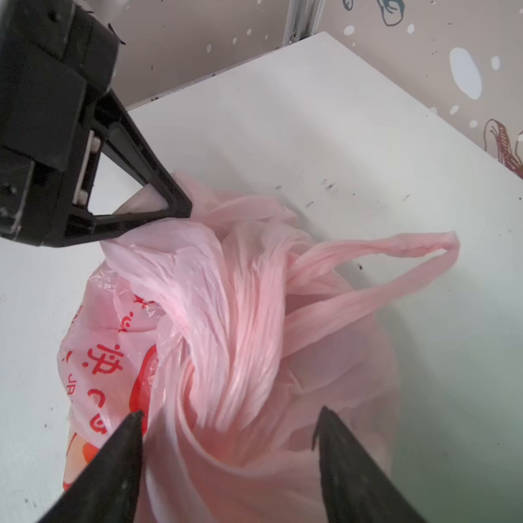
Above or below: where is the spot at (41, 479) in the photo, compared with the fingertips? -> below
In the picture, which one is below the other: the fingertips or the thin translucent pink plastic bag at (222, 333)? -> the fingertips
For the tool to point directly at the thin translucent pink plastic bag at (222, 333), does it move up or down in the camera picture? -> up
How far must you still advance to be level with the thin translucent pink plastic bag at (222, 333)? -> 2.7 cm
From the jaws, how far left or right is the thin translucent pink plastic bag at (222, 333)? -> left by 0.2 cm
